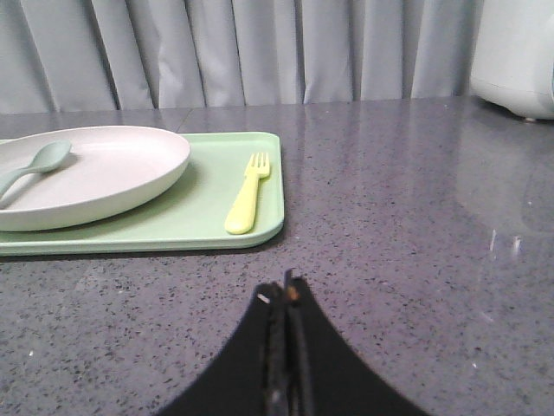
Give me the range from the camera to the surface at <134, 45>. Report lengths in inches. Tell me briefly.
The depth is 27.5 inches.

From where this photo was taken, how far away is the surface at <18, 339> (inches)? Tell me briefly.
Around 9.2 inches.

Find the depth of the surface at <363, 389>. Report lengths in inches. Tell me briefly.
I'd estimate 2.6 inches.

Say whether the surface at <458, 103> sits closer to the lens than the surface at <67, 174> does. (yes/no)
No.

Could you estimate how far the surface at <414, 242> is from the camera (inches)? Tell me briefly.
About 12.1 inches.

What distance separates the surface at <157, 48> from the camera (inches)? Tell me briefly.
About 27.9 inches.

